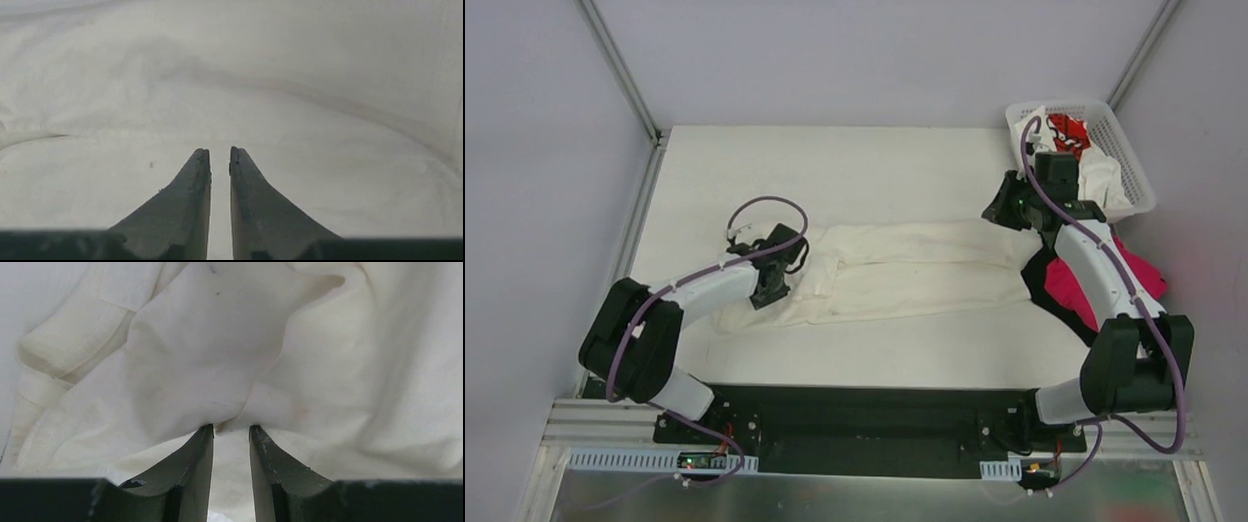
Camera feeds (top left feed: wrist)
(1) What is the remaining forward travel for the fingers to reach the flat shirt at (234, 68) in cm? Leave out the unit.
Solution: 12.9
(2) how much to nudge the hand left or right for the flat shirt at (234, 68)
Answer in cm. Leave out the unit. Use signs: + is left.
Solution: -0.8
